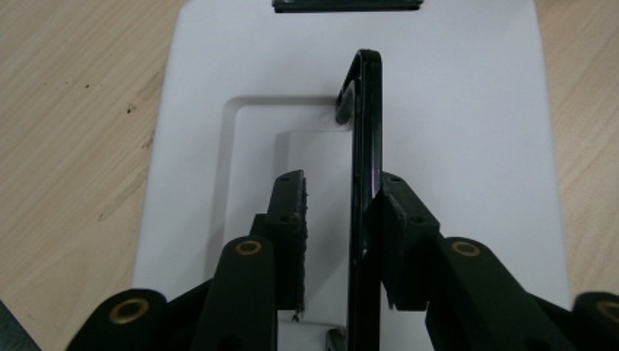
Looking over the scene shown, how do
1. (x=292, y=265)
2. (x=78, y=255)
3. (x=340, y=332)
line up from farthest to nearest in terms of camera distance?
1. (x=78, y=255)
2. (x=340, y=332)
3. (x=292, y=265)

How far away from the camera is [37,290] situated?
169 millimetres

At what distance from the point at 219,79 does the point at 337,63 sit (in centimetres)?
5.7

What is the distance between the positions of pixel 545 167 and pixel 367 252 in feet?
0.312

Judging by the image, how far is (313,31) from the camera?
0.150 metres

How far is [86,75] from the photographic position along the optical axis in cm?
19.2

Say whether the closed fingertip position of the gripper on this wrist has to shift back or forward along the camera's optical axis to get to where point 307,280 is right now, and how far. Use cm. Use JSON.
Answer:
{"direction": "forward", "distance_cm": 1.8}

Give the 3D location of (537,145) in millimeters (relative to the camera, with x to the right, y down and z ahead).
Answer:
(96, -12, 130)

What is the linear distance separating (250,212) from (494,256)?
0.098 metres

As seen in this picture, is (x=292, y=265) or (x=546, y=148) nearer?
(x=292, y=265)

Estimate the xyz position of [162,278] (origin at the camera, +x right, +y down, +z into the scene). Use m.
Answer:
(-0.062, 0.044, 0.135)

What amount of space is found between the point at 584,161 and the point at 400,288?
14.0 cm

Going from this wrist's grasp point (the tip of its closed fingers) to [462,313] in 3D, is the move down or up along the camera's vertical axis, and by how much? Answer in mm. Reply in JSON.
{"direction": "down", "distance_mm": 18}

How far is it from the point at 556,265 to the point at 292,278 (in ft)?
0.361

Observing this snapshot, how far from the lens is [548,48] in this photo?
0.540 ft

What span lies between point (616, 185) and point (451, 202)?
0.089 metres

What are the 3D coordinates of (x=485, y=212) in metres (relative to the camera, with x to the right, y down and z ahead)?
(0.072, 0.015, 0.128)

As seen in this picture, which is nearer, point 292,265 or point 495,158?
point 292,265

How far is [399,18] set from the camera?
14.7 centimetres

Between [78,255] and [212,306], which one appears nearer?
[212,306]

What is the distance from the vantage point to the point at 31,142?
0.188 metres

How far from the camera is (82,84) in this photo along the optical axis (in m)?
0.192

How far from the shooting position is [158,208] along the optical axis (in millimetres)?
141

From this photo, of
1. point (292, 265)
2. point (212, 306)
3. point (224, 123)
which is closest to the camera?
point (212, 306)

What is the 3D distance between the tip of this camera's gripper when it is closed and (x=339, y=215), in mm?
24

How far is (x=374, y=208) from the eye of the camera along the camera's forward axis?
88mm

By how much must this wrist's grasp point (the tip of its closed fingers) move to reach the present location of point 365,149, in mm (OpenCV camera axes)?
(6, -14, -23)
